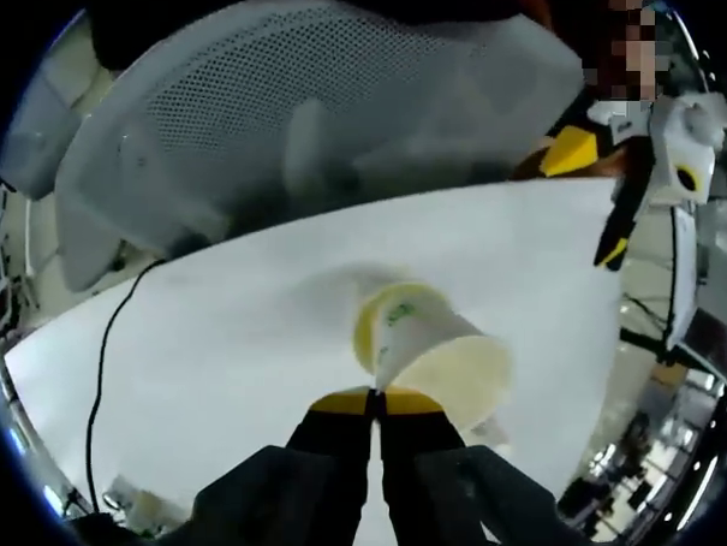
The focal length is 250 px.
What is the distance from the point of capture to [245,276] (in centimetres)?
22.5

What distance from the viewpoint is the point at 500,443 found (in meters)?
0.208

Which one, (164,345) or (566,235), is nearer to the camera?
(164,345)

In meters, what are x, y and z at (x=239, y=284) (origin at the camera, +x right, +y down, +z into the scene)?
(-0.119, 0.011, 0.225)

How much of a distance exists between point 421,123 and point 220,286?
0.237 meters

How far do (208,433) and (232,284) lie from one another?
0.694 ft

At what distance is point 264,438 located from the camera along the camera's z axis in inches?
9.76

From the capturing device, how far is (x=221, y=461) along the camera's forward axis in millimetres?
244

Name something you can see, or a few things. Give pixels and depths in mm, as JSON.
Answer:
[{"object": "held cup", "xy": [439, 358], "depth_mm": 96}]

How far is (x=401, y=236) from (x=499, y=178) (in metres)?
0.162

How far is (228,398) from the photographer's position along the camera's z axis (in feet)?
0.774

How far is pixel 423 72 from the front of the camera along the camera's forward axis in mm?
135

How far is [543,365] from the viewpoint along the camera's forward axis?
0.971 feet

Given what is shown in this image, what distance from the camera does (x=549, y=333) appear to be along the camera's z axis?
0.950 feet

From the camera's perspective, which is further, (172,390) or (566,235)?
(566,235)

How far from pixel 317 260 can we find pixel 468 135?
186 mm

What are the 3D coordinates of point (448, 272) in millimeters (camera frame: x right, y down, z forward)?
(88, -1, 253)

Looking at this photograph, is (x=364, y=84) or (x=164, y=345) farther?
(x=164, y=345)
